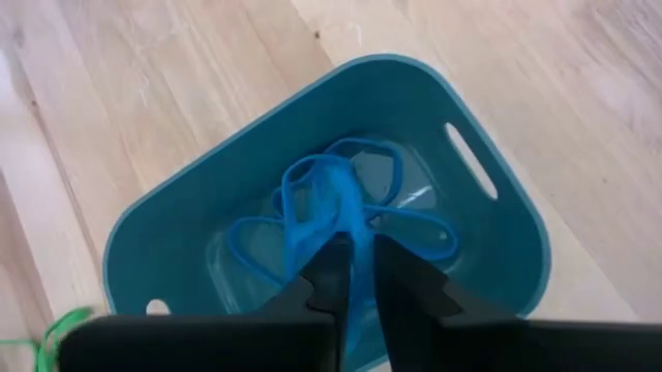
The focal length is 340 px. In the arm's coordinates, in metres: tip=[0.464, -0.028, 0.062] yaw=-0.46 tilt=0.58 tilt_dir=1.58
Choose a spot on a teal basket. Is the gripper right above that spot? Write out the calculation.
Teal basket: pixel (383, 98)
Going straight down, the gripper lands at: (388, 242)
Gap right in the picture ≈ 0.004 m
Gap up in the picture ≈ 0.059 m
Picture right, in the arm's axes = (cos(yaw), sin(yaw)) = (cos(-0.46), sin(-0.46)) = (0.896, -0.444)
Picture up, in the arm's axes = (-sin(yaw), cos(yaw)) = (0.444, 0.896)
Move = gap right × picture right + gap up × picture up = 0.004 × (0.896, -0.444) + 0.059 × (0.444, 0.896) = (0.030, 0.051) m
Target = tip + move = (0.464, -0.028) + (0.030, 0.051) = (0.494, 0.023) m
Distance to move = √(0.030² + 0.051²) = 0.059 m
Lined up (within 0.02 m)? 0.059 ≥ 0.02, so no
